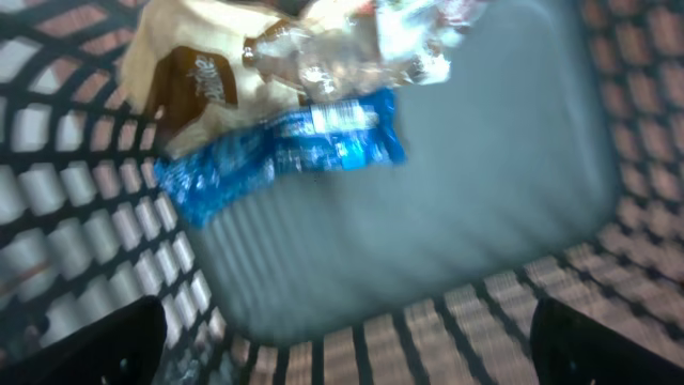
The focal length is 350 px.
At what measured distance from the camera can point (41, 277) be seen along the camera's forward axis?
6.36 inches

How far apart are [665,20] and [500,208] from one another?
0.166 meters

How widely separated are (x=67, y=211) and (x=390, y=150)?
224 millimetres

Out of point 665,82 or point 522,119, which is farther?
point 522,119

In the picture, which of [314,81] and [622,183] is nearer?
[314,81]

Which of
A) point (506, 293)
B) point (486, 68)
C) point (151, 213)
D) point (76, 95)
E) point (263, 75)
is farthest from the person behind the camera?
point (486, 68)

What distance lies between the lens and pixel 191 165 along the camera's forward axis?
0.863 ft

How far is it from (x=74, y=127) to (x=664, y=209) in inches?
15.65

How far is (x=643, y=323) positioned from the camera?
206 millimetres

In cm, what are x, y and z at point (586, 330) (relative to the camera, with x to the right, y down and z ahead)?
(5.1, 2.9, 7.2)

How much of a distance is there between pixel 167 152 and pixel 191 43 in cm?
9.7

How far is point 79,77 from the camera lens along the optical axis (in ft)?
0.583

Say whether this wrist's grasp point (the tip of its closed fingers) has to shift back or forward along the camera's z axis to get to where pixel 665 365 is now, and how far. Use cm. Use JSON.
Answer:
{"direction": "back", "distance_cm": 3.5}

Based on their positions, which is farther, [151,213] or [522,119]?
[522,119]

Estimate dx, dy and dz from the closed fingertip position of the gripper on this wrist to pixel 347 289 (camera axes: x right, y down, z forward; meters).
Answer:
(0.006, 0.051, 0.214)

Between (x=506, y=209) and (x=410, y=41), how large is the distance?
179 mm

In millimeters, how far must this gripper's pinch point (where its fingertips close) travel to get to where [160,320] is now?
47

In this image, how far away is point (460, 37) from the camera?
0.948 feet

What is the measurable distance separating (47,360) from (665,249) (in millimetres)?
338

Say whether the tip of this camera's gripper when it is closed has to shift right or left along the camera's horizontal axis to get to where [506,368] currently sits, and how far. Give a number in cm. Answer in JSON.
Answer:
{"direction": "right", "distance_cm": 10.1}

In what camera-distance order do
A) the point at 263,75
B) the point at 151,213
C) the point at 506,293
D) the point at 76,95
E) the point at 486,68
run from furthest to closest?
the point at 486,68, the point at 506,293, the point at 151,213, the point at 263,75, the point at 76,95

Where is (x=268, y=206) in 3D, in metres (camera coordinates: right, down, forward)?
(-0.065, 0.011, 0.306)

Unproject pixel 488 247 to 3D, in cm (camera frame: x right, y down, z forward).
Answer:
(13.2, 4.8, 31.2)

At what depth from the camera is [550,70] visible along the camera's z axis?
297mm

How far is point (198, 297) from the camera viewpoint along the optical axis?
275mm

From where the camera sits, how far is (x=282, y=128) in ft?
0.881

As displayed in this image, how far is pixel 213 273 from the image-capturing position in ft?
0.993
